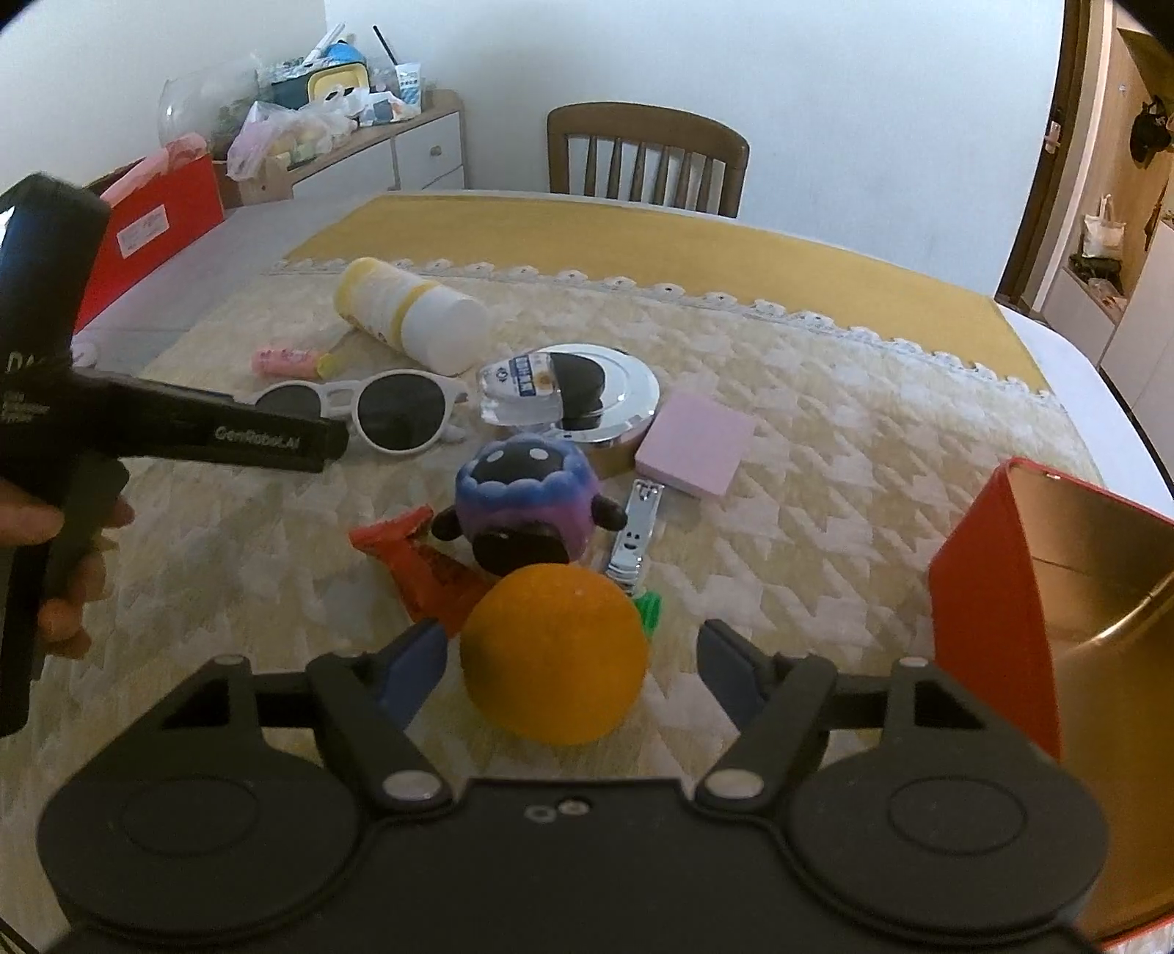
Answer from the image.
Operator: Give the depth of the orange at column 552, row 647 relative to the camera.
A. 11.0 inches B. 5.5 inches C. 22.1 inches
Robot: B
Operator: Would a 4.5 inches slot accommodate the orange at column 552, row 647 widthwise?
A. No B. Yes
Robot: B
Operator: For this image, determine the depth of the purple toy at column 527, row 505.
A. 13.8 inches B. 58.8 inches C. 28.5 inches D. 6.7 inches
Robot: D
